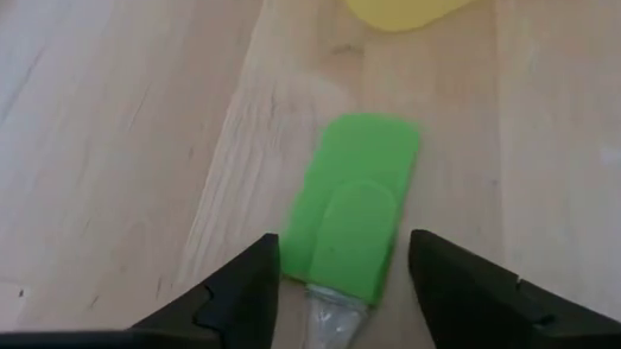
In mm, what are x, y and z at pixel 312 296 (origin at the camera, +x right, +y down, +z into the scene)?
(1, 33, 104)

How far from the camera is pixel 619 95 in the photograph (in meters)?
0.117

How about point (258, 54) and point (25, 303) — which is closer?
point (25, 303)

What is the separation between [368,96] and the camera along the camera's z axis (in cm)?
13.0

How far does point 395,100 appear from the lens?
0.128m

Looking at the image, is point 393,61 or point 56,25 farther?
point 56,25

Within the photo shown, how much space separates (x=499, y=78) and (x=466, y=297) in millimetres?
81

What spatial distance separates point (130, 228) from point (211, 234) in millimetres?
28

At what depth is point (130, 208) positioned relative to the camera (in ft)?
0.409

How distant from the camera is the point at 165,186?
126 millimetres

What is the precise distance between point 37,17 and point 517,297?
0.215 meters

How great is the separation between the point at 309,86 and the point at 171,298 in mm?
82

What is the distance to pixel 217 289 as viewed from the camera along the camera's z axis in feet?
0.234

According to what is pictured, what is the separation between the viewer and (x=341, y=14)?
0.147 meters

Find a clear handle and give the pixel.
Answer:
(325, 330)

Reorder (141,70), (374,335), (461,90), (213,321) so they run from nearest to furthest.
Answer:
(213,321), (374,335), (461,90), (141,70)

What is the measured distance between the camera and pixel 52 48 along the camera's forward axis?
16.4 centimetres

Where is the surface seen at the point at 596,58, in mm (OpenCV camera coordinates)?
(92, -37, 124)
